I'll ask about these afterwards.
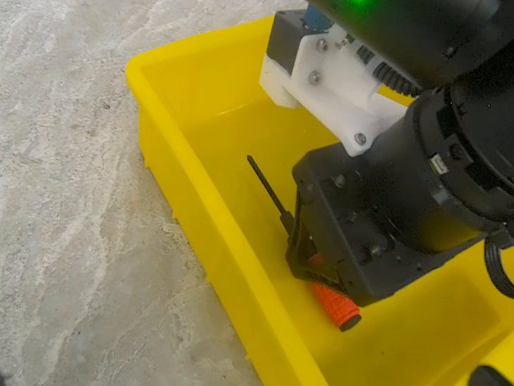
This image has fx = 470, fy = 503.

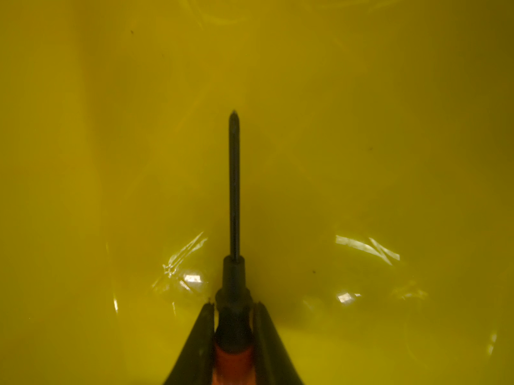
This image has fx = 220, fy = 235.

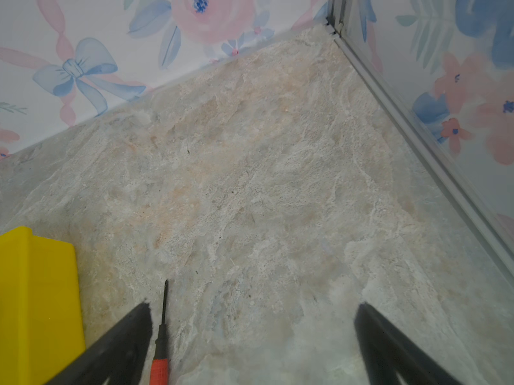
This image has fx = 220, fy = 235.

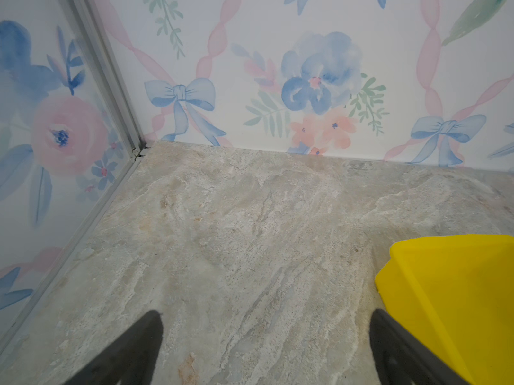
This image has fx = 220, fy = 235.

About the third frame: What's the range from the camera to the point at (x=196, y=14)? 376 mm
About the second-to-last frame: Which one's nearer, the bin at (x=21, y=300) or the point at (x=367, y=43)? The bin at (x=21, y=300)
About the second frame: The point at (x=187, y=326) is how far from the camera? 105 mm
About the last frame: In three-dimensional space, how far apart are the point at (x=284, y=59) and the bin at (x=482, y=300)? 464 mm
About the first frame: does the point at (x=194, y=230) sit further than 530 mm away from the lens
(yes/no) No
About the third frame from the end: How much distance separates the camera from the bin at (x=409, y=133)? 77 mm
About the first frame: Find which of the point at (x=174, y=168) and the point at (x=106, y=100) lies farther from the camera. The point at (x=106, y=100)
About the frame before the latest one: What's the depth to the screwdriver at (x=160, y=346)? 259 mm
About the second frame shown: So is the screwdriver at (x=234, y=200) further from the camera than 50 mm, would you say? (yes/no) Yes
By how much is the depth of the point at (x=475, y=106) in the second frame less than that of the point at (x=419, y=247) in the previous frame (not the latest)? 179 mm
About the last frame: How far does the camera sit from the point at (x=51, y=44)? 337 mm
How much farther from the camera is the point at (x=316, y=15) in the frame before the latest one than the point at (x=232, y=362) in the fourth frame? 196 mm
